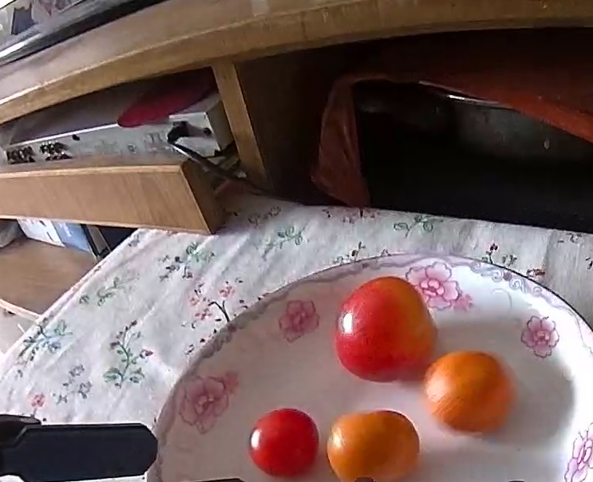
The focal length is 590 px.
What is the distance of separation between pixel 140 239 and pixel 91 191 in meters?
0.069

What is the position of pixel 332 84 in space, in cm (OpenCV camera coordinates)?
(2.3, -11.8, 43.7)

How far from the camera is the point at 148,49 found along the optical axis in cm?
36.5

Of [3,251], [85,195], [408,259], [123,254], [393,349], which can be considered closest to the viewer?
[393,349]

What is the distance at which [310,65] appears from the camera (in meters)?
0.437

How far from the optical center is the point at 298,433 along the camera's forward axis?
22.6 centimetres

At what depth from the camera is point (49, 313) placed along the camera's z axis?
15.80 inches

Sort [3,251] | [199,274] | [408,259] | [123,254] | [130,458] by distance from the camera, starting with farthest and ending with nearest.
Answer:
[3,251]
[123,254]
[199,274]
[408,259]
[130,458]

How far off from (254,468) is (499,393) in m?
0.106

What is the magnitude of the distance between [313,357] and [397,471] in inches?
3.21

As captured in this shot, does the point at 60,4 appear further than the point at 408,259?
Yes

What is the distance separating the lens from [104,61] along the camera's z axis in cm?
38.6

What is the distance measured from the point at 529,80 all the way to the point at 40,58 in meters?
0.495

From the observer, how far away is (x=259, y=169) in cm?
43.4

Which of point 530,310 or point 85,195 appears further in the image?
point 85,195

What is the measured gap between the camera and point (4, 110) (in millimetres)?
457

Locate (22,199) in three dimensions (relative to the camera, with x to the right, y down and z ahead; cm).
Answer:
(-28.2, -5.3, 56.3)

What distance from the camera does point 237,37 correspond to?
1.102 ft

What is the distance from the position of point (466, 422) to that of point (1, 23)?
1.172 metres

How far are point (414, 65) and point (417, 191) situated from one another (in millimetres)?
92

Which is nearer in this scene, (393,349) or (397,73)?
(393,349)

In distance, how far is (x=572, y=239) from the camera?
29.8 centimetres

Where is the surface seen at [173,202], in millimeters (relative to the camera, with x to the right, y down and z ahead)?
(-88, -29, 419)
